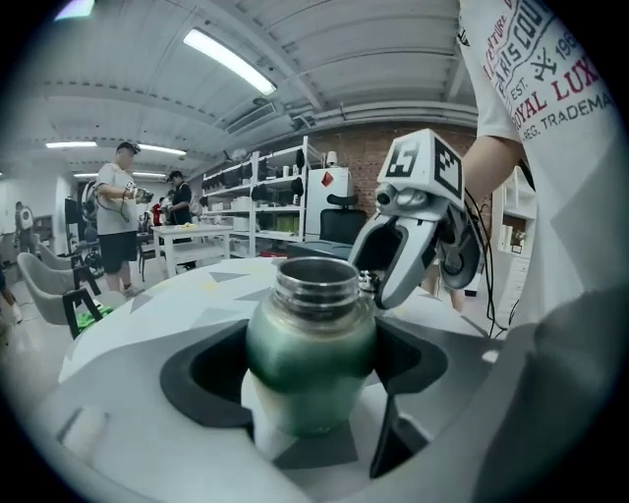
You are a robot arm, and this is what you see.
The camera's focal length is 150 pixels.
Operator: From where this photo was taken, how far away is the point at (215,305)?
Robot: 21.3 cm
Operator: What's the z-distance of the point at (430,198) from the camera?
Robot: 11.9 cm
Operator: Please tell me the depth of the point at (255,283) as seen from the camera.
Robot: 30.9 cm
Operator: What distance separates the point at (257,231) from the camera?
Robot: 256.3 cm
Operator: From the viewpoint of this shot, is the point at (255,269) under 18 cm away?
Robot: No
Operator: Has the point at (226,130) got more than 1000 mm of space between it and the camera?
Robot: Yes
